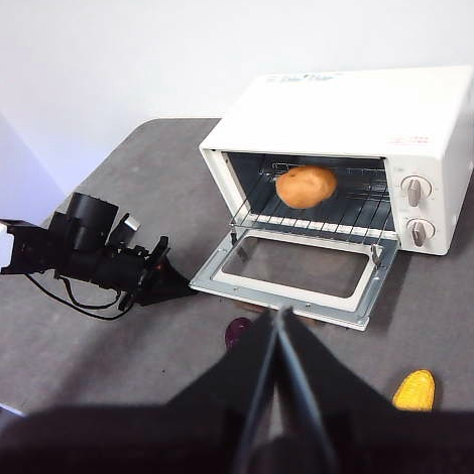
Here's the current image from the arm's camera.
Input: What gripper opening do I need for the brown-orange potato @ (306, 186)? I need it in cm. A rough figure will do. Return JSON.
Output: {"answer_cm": 6}
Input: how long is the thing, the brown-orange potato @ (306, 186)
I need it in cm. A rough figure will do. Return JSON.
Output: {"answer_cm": 9}
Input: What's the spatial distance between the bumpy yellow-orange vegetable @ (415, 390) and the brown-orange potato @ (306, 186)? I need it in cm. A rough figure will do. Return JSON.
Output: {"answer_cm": 31}
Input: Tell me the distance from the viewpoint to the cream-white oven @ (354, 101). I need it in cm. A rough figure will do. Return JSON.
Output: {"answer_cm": 65}
